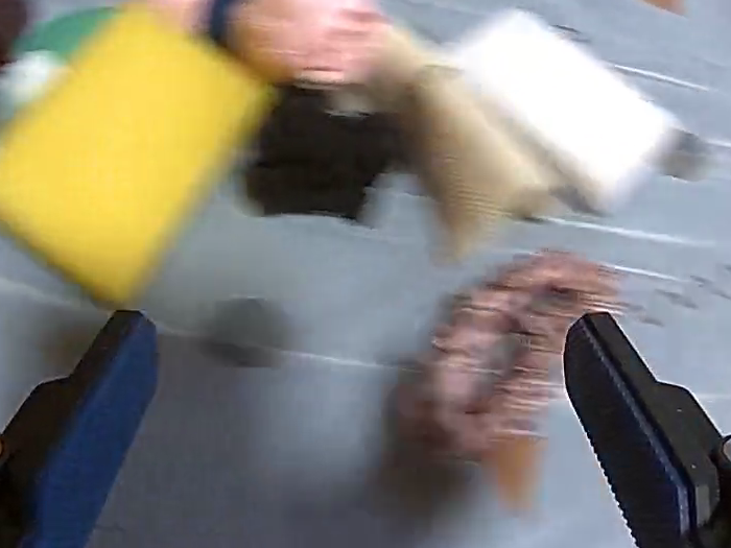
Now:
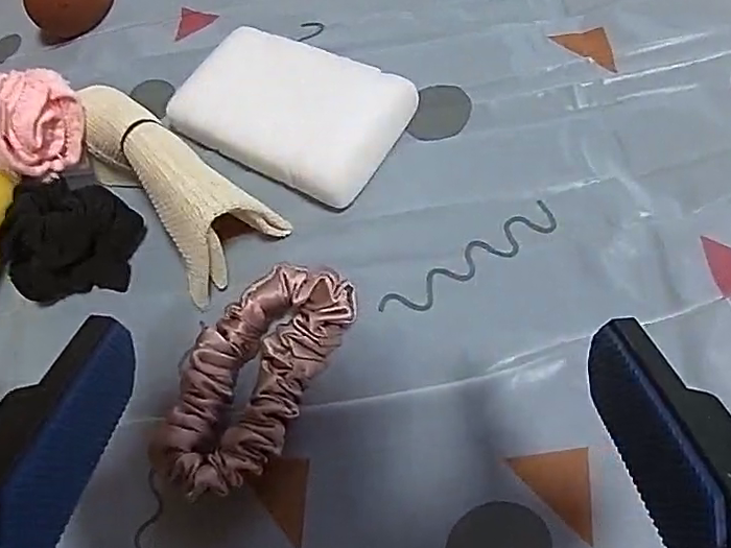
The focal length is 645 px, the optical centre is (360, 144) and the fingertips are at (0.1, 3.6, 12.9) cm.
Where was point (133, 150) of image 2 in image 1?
[428, 91]
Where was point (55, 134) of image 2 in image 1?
[343, 46]
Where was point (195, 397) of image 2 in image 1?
[462, 356]
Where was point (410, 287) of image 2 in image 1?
[641, 301]
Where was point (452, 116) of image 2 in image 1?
[687, 161]
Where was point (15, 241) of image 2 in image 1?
[258, 143]
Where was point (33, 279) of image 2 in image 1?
[271, 188]
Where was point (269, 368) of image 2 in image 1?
[535, 345]
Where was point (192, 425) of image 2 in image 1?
[457, 383]
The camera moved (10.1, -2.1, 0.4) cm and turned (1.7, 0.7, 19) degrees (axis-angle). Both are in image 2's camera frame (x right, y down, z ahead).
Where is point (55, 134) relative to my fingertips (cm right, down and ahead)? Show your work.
Match in image 1: (343, 46)
Lens distortion: too large to triangulate
Depth by eye ≈ 23.7 cm
Right of the camera ≈ -12.2 cm
Down from the camera ≈ -0.4 cm
Offset = (right, down, depth) - fingertips = (-12.2, -0.4, 23.7) - (0.1, 3.6, 12.9) = (-12.3, -4.0, 10.8) cm
Would the fingertips close on that exact spot? no
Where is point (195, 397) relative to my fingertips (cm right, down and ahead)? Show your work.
Match in image 1: (462, 356)
Lens distortion: large, but it mostly cancels out here
Without the rotation = (462, 356) rotated by (-1.7, -0.7, -19) degrees = (522, 333)
Parallax in x = 522 - 195 = 327 px
Pixels from centre = 522 - 360 = 162 px
Depth = (focal length * move right - pixels from centre * move ahead) / parallax = (645 * 10.1 - 162 * 0.4) / 327 = (6514.5 - 64.8) / 327 = 6449.7 / 327 = 19.7 cm
Right of the camera ≈ -5.5 cm
Down from the camera ≈ 8.4 cm
Offset = (right, down, depth) - fingertips = (-5.5, 8.4, 19.7) - (0.1, 3.6, 12.9) = (-5.6, 4.8, 6.8) cm
Would the fingertips close on that exact spot? no
